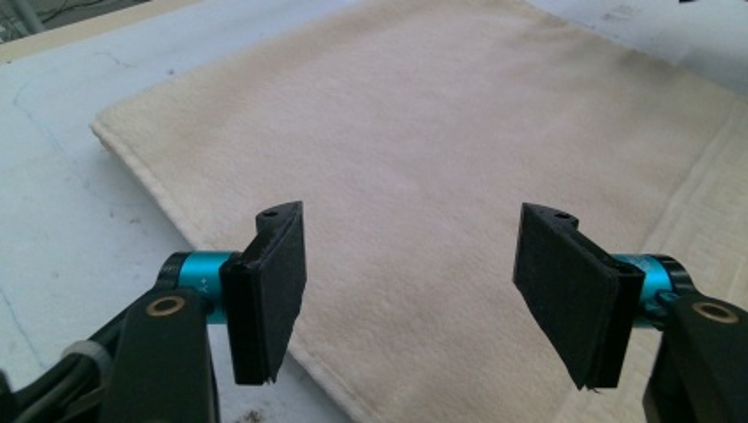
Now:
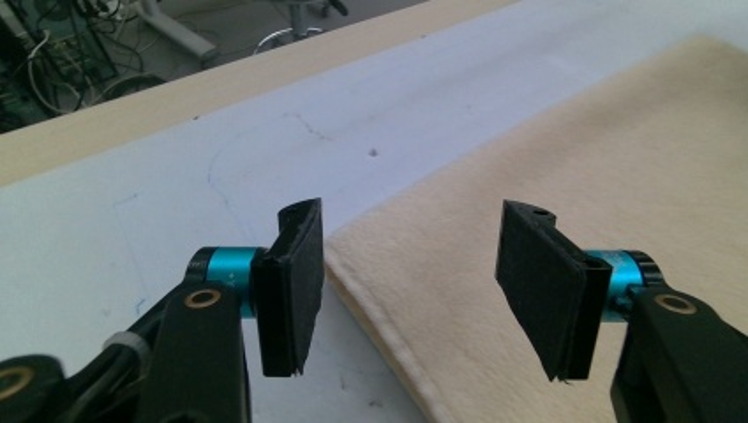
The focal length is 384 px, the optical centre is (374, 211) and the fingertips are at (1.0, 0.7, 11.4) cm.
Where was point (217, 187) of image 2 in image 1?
[22, 106]
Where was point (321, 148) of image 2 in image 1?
[126, 74]
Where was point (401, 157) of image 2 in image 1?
[193, 72]
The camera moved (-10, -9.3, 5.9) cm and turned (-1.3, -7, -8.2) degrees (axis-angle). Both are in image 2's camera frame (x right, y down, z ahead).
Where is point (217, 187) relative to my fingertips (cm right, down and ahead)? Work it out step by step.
Same point in image 1: (22, 106)
Lens distortion: small
Without the rotation = (22, 106) rotated by (1.3, 7, 8.2) degrees = (115, 65)
Shift in y = 65 - 187 = -122 px
Pixels from centre = 65 - 211 = -146 px
Depth = (focal length * move down - pixels from centre * move ahead) / shift = (384 * (-9.3) - (-146) * 5.9) / (-122) = (-3571.2 - (-861.4)) / (-122) = -2709.8 / (-122) = 22.2 cm
Right of the camera = (x - centre x) * depth / focal length = (217 - 374) * 22.2 / 384 = -9.1 cm
Down from the camera = (y - centre y) * depth / focal length = (187 - 211) * 22.2 / 384 = -1.4 cm
From the fingertips = (right, down, depth) - fingertips = (-9.1, -1.4, 22.2) - (1.0, 0.7, 11.4) = (-10.1, -2.1, 10.8) cm
Between the fingers? no
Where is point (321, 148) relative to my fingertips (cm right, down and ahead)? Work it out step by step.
Same point in image 1: (126, 74)
Lens distortion: small
Without the rotation = (126, 74) rotated by (1.3, 7, 8.2) degrees = (207, 44)
Shift in x = 207 - 321 = -114 px
Pixels from centre = 207 - 374 = -167 px
Depth = (focal length * move right - pixels from centre * move ahead) / shift = (384 * (-10) - (-167) * 5.9) / (-114) = (-3840 - (-985.3)) / (-114) = -2854.7 / (-114) = 25.0 cm
Right of the camera = (x - centre x) * depth / focal length = (321 - 374) * 25.0 / 384 = -3.5 cm
Down from the camera = (y - centre y) * depth / focal length = (148 - 211) * 25.0 / 384 = -4.1 cm
From the fingertips = (right, down, depth) - fingertips = (-3.5, -4.1, 25.0) - (1.0, 0.7, 11.4) = (-4.5, -4.8, 13.6) cm
Between the fingers? no
